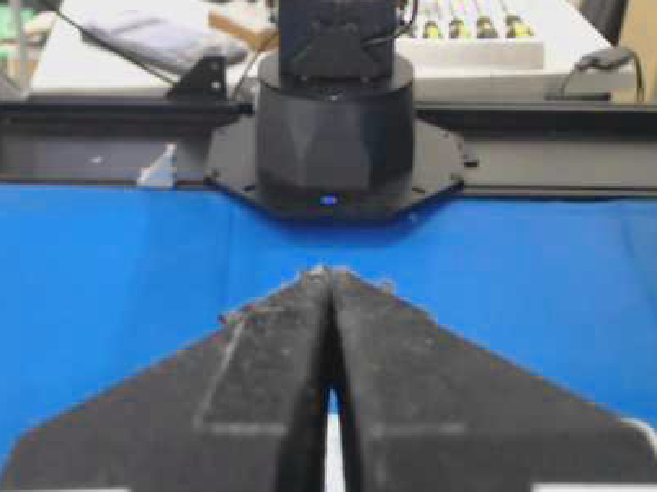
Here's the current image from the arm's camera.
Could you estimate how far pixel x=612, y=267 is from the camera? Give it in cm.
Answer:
71.3
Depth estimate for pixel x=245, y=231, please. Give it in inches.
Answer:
29.4
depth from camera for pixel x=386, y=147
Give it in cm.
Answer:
76.4
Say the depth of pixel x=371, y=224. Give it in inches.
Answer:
29.7
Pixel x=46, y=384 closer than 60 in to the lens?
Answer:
yes
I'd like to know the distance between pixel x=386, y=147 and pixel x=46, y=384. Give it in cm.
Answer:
30.2
